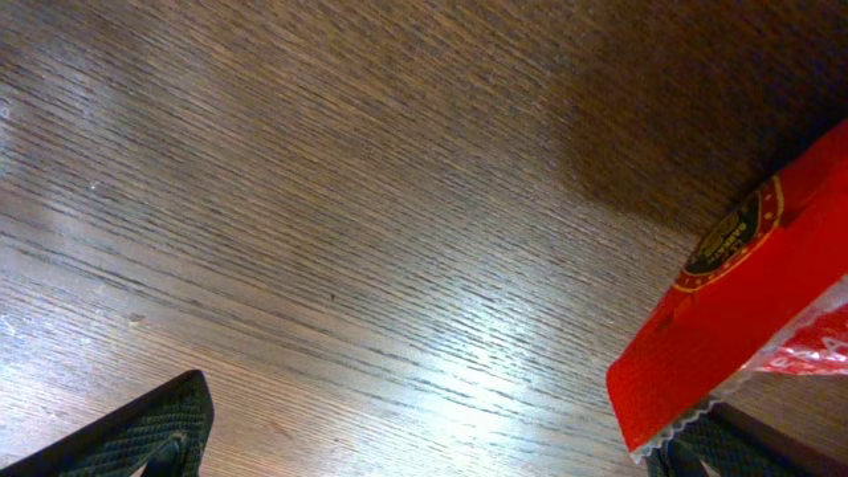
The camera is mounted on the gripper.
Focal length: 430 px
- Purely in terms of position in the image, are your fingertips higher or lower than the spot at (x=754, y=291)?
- lower
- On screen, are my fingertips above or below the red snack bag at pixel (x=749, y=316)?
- below
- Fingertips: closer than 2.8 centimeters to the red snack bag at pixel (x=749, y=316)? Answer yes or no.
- no
